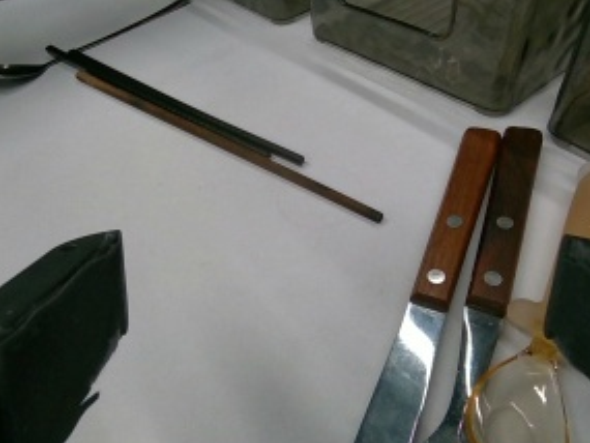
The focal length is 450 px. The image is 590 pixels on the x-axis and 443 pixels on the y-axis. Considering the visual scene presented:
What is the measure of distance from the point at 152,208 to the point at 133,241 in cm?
2.1

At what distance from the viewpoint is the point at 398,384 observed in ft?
0.454

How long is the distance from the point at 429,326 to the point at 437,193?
0.218 ft

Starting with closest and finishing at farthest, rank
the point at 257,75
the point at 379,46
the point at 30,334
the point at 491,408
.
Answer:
the point at 30,334, the point at 491,408, the point at 379,46, the point at 257,75

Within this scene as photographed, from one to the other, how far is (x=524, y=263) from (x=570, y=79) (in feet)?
0.267

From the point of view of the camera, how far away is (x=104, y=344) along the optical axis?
0.080m

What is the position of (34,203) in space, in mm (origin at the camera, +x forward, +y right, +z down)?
(229, -134, -9)

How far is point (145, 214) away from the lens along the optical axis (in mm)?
212

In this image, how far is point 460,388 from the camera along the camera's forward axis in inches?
5.35

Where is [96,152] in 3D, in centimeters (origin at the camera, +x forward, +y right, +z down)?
(25.2, -11.2, -3.9)

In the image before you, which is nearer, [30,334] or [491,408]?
[30,334]

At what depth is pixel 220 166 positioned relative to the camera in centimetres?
22.7

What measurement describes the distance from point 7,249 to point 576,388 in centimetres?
23.3

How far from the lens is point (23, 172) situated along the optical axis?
0.816 feet

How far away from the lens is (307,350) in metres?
0.154

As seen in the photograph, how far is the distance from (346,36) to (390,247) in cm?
15.8

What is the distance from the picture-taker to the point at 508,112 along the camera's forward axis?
22.2cm

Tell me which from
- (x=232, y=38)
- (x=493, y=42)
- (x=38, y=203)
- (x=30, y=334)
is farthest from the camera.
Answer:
(x=232, y=38)

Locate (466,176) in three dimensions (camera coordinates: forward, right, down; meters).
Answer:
(0.184, 0.070, -0.018)

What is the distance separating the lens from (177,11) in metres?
0.376

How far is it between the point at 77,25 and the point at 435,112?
0.327 meters

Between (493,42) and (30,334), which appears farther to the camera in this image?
(493,42)

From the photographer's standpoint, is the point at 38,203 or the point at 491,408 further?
the point at 38,203
